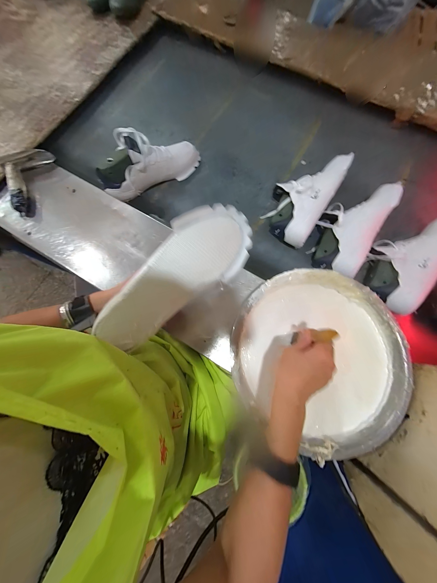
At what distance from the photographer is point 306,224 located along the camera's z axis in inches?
18.56

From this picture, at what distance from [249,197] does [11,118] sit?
0.815 m

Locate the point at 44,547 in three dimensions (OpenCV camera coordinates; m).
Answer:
(-0.103, 0.151, 0.111)

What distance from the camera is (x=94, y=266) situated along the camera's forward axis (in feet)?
1.649

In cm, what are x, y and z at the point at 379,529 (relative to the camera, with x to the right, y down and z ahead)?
(24.8, 36.6, 29.0)

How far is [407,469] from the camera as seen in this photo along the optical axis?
0.301 metres

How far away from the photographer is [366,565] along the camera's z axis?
0.514 metres

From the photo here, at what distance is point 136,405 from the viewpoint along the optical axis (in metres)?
0.189

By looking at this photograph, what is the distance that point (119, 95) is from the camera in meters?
0.659

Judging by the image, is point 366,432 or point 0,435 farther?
point 366,432

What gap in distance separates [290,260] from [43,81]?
3.362 ft

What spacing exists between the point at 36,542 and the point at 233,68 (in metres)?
1.116

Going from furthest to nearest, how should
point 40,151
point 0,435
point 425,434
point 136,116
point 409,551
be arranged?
1. point 136,116
2. point 40,151
3. point 425,434
4. point 409,551
5. point 0,435

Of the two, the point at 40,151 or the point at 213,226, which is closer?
the point at 213,226

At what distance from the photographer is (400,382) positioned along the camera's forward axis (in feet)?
1.158

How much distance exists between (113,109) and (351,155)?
773 millimetres

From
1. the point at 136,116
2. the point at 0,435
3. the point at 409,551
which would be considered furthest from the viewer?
the point at 136,116

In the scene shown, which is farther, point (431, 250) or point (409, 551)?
point (431, 250)

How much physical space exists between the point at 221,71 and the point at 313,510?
1.679 metres

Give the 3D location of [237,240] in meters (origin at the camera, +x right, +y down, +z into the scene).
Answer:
(0.033, -0.088, 0.323)

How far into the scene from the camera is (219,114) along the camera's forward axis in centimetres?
66.2

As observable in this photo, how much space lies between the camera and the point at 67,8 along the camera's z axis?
0.725 meters

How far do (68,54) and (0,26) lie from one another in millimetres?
355
